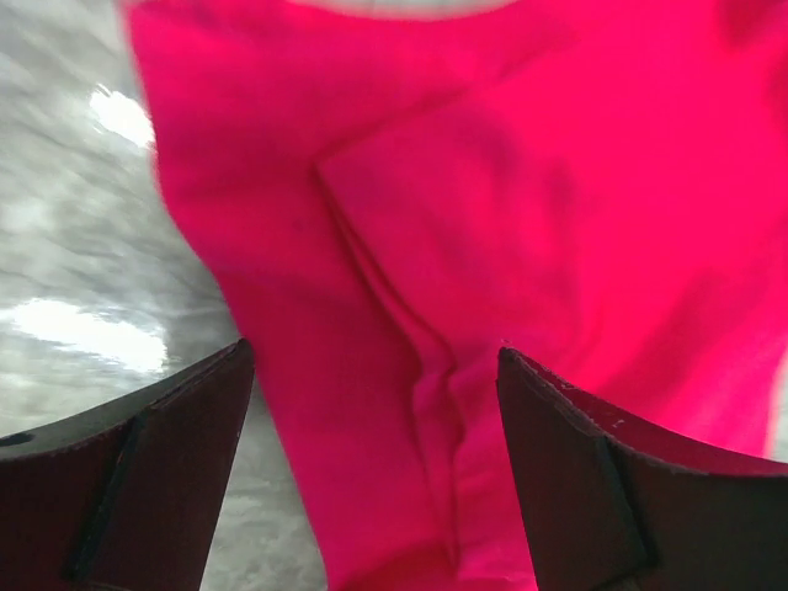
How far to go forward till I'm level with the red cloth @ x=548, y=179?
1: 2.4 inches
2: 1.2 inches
1
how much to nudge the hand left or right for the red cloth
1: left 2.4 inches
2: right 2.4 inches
2
